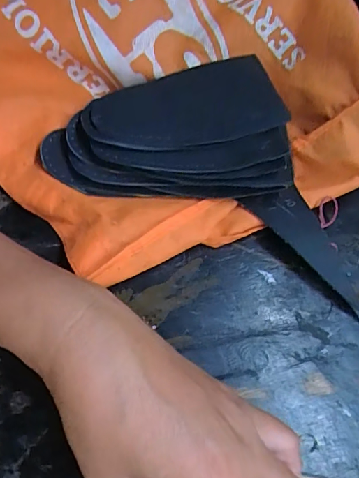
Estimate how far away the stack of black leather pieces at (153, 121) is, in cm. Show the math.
Opposite edges: (38, 158), (289, 119)
Real span ≈ 20.2 cm
Span in pixels = sqrt((289 - 38)^2 + (158 - 119)^2) = 254 px
Focal length ≈ 410 px
Distance from the camera = focal length * real span / span in pixels = 410 * 20.2 / 254 = 32.6 cm
